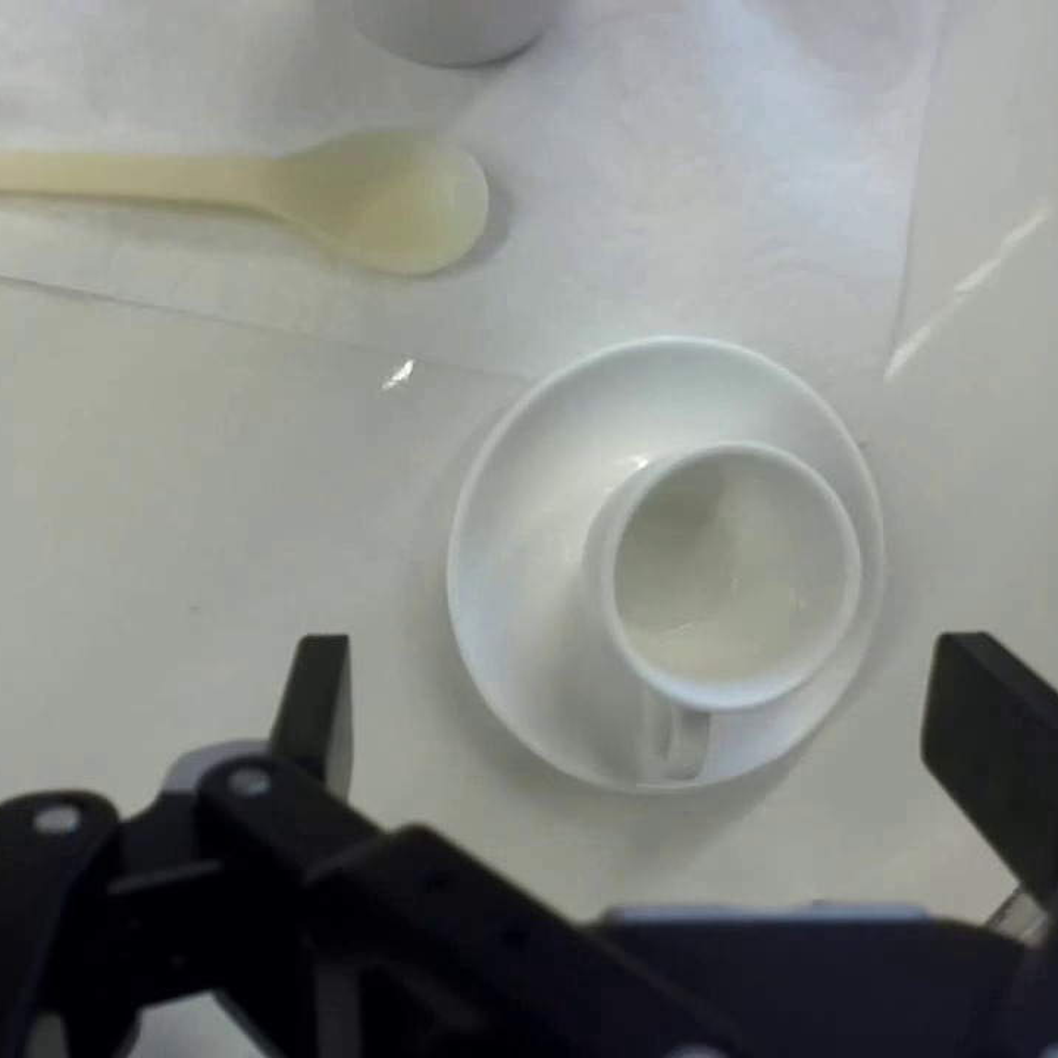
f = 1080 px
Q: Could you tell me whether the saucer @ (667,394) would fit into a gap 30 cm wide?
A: Yep
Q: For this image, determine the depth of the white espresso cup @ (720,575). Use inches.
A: About 11.8 in
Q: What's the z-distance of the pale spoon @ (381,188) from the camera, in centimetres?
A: About 28.0 cm
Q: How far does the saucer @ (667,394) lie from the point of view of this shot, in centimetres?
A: About 28.9 cm
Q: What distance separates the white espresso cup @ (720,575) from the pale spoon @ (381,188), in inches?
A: About 5.5 in
